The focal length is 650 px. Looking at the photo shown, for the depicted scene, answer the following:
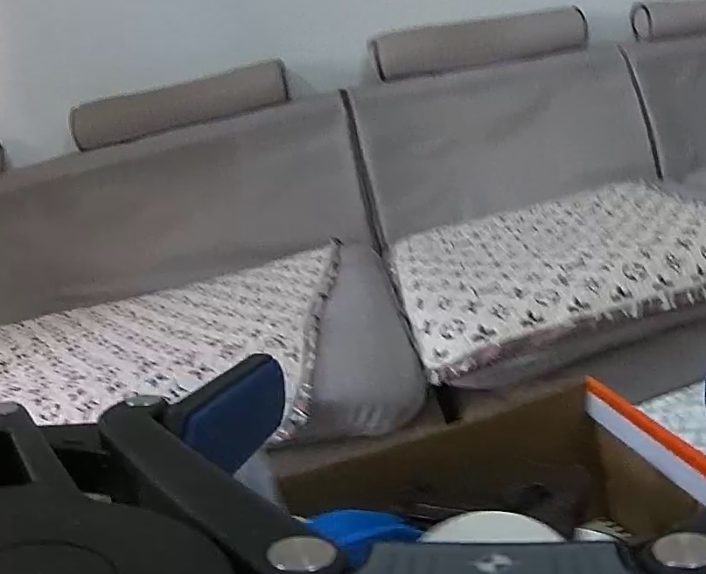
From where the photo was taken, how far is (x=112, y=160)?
54.23 inches

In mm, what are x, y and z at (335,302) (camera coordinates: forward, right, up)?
(976, -26, -23)

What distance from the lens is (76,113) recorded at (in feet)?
4.468

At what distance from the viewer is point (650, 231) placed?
2.986 feet

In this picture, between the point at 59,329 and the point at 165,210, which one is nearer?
the point at 59,329

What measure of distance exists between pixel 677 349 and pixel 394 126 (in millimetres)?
811

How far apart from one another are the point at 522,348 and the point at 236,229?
81.6cm

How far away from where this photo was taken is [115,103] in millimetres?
1364

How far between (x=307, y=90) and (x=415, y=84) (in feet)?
0.817

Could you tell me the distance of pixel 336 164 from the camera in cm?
138.6

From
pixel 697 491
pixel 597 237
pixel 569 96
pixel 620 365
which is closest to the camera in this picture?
pixel 697 491

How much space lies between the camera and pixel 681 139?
4.569 ft

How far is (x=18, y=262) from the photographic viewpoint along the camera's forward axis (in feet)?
4.621

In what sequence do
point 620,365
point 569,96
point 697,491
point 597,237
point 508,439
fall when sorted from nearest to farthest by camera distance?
1. point 697,491
2. point 508,439
3. point 620,365
4. point 597,237
5. point 569,96

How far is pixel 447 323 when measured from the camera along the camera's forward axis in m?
0.831

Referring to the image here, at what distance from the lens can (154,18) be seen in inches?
54.32

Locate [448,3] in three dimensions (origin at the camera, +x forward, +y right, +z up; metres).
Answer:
(1.403, 0.204, 0.657)

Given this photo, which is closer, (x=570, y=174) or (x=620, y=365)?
(x=620, y=365)

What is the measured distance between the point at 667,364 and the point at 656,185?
0.561 metres

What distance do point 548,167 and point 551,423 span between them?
1.211 metres

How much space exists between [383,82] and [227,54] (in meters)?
0.370

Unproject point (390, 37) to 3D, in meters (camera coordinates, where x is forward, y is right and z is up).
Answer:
(1.375, 0.070, 0.551)

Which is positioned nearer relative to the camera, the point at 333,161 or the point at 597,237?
the point at 597,237
